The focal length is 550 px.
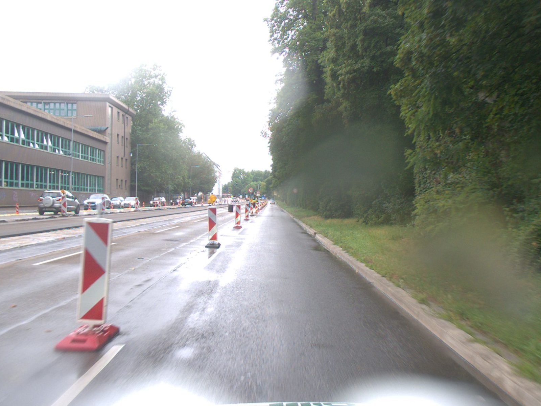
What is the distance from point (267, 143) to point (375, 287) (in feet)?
188

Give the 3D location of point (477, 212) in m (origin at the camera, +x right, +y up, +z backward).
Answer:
(4.55, -0.21, -11.88)

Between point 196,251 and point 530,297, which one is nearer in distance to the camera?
point 530,297

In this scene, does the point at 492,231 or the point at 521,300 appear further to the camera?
the point at 492,231

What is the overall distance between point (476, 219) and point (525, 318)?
653cm

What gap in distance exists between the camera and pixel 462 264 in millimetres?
11195

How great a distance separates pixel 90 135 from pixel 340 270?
2865 inches

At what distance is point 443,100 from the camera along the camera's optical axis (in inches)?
484

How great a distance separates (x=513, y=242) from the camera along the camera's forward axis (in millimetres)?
9567

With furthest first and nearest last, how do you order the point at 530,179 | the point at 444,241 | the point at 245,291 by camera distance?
the point at 444,241 > the point at 530,179 > the point at 245,291

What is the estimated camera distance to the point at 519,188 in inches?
493

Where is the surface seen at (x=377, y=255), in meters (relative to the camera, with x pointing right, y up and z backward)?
(2.66, -1.25, -13.47)

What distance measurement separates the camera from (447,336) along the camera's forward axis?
625cm

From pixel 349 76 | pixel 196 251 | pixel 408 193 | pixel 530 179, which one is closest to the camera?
pixel 530 179

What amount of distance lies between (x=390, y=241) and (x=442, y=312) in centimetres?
1039

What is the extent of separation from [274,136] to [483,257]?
176 feet

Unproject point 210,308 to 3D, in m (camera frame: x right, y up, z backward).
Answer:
(-0.86, -1.46, -7.95)

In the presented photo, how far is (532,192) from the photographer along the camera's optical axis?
11.4 meters

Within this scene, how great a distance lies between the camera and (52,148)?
2621 inches

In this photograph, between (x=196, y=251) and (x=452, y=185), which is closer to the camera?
(x=452, y=185)

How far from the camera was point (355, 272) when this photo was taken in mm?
11835

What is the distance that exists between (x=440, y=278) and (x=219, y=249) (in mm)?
9930

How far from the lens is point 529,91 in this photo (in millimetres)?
16029
